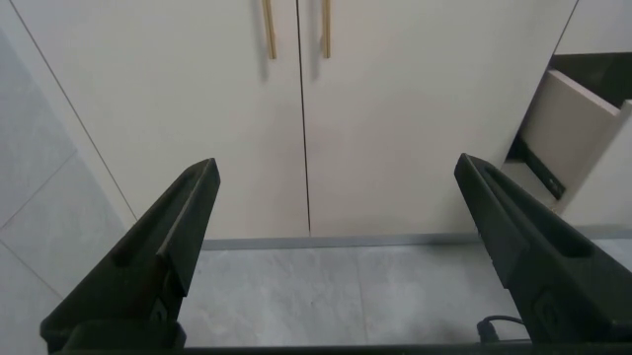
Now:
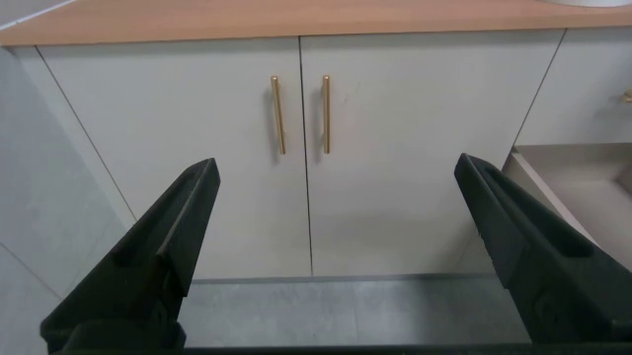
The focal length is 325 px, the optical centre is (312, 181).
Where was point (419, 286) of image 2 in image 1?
[429, 252]
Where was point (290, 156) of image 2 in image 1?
[281, 68]
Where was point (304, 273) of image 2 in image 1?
[301, 234]
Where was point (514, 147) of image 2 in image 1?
[552, 62]
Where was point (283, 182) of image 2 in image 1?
[275, 108]
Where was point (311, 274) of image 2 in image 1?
[309, 235]
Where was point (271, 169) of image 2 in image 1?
[259, 88]
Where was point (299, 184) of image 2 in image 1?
[294, 111]
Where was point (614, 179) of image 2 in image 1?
out of view
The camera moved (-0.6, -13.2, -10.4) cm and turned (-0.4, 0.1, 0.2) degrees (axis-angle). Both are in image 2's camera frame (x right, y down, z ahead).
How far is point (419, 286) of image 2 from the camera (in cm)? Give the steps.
In image 1: (429, 252)
Lens distortion: small
Corrected for the turn = (429, 252) rotated by (0.4, -0.1, -0.2) degrees = (428, 249)
Disparity in y = 249 - 286 = -37 px
Pixels from centre = 249 - 181 = 68 px
Depth = (focal length * move down - pixels from centre * move ahead) / disparity = (325 * (-13.2) - 68 * (-10.4)) / (-37) = (-4290 - (-707.2)) / (-37) = -3582.8 / (-37) = 96.8 cm
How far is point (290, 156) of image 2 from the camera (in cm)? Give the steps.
In image 1: (281, 68)
Lens distortion: small
Corrected for the turn = (281, 68) rotated by (0.4, -0.1, -0.2) degrees = (280, 66)
Disparity in y = 66 - 156 = -90 px
Pixels from centre = 66 - 181 = -115 px
Depth = (focal length * move down - pixels from centre * move ahead) / disparity = (325 * (-13.2) - (-115) * (-10.4)) / (-90) = (-4290 - 1196) / (-90) = -5486 / (-90) = 61.0 cm
